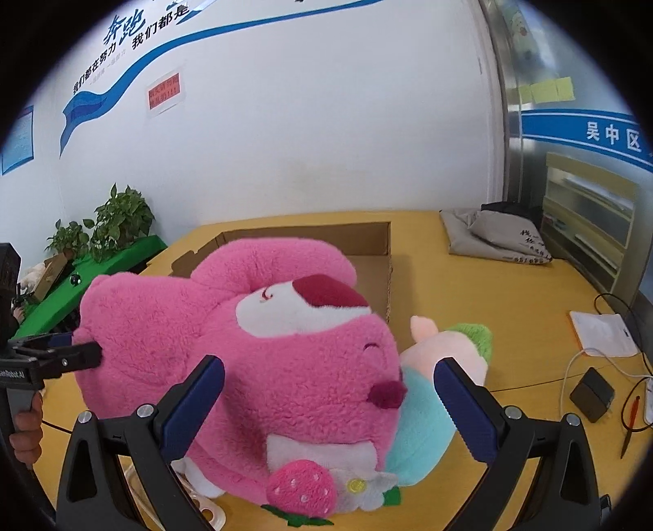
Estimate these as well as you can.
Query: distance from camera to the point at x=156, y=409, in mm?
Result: Roughly 62 mm
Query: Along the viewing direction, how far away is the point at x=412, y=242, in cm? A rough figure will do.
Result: Roughly 65 cm
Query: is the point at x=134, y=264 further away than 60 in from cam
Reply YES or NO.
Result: NO
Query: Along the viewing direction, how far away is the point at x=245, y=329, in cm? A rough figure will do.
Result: Roughly 13 cm
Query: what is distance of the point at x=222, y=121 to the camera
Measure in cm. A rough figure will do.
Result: Roughly 82 cm
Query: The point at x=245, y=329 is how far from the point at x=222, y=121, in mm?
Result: Roughly 1052 mm
